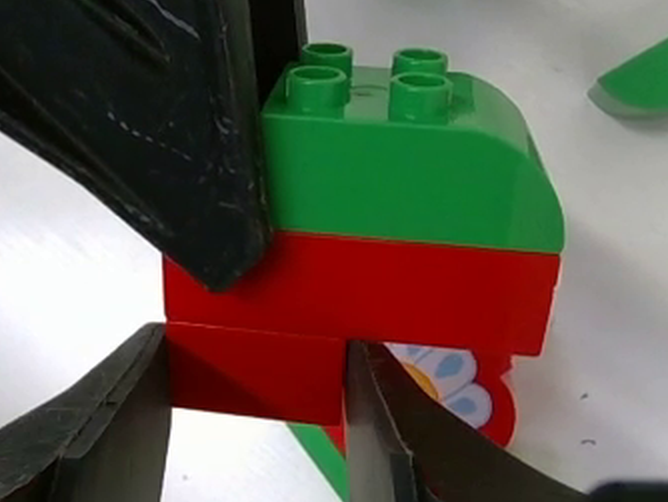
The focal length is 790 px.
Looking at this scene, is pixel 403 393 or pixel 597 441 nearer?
pixel 403 393

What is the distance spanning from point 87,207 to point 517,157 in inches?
9.12

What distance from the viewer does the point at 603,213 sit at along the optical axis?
27.0 cm

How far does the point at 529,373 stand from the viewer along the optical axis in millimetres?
278

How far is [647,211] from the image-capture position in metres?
0.267

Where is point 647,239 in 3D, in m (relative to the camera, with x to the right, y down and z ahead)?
(0.104, -0.004, 0.267)

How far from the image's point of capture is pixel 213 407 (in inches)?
5.56

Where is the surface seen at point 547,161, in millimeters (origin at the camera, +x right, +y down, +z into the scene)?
(72, -31, 273)

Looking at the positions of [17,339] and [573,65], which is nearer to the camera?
[573,65]

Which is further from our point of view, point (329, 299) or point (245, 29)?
point (329, 299)

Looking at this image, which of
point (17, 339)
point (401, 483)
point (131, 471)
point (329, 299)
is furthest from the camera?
point (17, 339)

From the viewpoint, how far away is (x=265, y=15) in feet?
0.436

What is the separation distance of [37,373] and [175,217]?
23.1cm

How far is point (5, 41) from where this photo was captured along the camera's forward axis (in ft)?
0.353

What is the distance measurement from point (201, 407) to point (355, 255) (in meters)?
0.042

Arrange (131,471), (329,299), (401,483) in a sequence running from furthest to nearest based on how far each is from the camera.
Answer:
(329,299)
(131,471)
(401,483)

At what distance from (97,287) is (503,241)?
226 millimetres

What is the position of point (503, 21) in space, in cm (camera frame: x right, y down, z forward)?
(5.8, -7.9, 27.3)

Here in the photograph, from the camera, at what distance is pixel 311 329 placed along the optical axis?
132mm

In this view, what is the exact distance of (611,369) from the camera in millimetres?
272

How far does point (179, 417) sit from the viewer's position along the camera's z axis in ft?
1.005

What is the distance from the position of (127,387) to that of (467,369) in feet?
0.529

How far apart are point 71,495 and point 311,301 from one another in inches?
2.36
